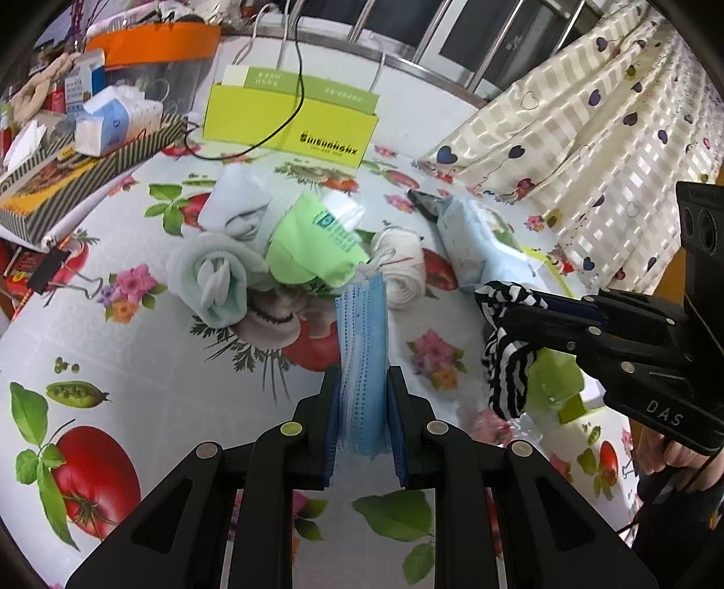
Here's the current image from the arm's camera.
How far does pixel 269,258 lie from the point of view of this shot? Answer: 17.8 cm
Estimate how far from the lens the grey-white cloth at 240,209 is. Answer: 17.9 cm
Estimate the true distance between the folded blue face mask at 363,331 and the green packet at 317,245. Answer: 10.5 cm
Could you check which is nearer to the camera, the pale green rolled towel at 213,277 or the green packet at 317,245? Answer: The pale green rolled towel
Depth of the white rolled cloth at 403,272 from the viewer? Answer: 19.3 cm
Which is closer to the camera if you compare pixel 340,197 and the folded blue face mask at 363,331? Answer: The folded blue face mask at 363,331
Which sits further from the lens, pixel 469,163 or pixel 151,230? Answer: Pixel 469,163
